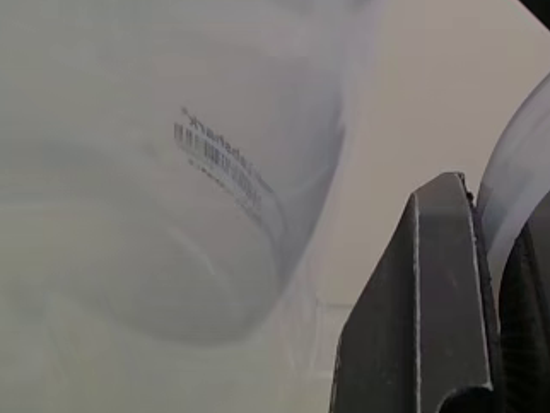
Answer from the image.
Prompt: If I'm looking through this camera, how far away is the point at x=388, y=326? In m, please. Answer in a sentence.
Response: The point at x=388, y=326 sits 0.064 m from the camera.

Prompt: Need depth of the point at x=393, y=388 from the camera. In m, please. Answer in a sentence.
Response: The depth of the point at x=393, y=388 is 0.060 m.

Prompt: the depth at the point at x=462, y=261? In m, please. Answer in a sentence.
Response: The point at x=462, y=261 lies at roughly 0.068 m from the camera.

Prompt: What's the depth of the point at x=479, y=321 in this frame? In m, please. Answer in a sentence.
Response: The estimated depth of the point at x=479, y=321 from the camera is 0.063 m.

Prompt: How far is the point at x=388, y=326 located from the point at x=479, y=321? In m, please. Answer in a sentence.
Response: The vector from the point at x=388, y=326 to the point at x=479, y=321 has a length of 0.008 m.

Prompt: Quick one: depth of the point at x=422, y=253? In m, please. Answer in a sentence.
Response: The distance between the lens and the point at x=422, y=253 is 0.069 m.

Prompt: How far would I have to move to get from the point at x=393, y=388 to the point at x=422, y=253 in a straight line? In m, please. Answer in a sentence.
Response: The actual distance between the point at x=393, y=388 and the point at x=422, y=253 is close to 0.015 m.

